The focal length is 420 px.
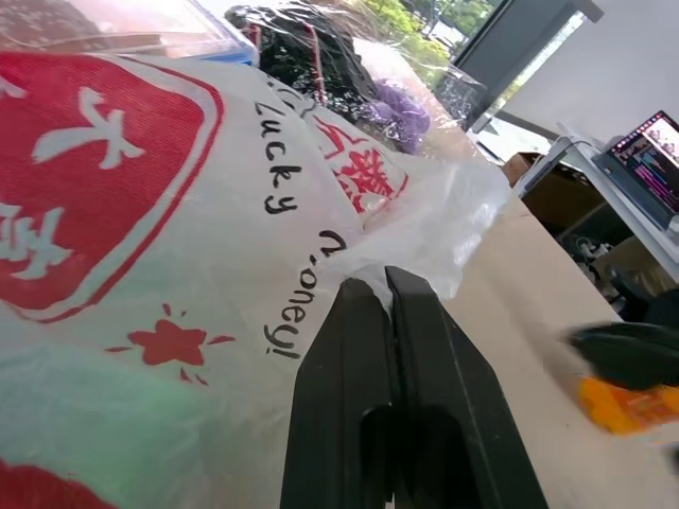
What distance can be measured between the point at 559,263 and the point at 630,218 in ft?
2.669

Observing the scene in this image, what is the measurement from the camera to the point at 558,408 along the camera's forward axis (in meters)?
0.345

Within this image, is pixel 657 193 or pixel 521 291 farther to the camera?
pixel 657 193

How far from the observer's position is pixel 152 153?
0.103 m

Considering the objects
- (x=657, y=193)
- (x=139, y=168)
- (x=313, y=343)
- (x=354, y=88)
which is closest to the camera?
(x=313, y=343)

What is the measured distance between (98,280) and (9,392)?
47 millimetres

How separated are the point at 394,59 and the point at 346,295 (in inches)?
19.85

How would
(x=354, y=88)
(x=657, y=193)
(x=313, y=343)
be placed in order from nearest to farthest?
(x=313, y=343) < (x=354, y=88) < (x=657, y=193)

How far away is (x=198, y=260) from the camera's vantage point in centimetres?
10.5

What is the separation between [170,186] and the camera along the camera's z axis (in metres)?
0.103

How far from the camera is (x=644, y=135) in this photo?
4.120 feet

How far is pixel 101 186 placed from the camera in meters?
0.101

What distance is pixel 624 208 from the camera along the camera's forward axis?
1166 millimetres

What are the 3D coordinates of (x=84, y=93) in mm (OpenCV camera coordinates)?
(-63, -40, 102)

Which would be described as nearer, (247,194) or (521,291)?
(247,194)

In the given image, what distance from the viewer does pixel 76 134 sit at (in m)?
0.100

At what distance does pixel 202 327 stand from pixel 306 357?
52 mm

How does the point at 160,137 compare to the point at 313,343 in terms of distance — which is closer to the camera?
the point at 313,343

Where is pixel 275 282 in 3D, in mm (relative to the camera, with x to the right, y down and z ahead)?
(-16, 7, 106)

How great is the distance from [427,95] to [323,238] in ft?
1.727

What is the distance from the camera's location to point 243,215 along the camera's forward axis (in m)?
0.105

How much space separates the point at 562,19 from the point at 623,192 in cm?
50.9

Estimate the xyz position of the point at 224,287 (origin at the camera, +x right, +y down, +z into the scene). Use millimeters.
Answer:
(-30, 8, 107)
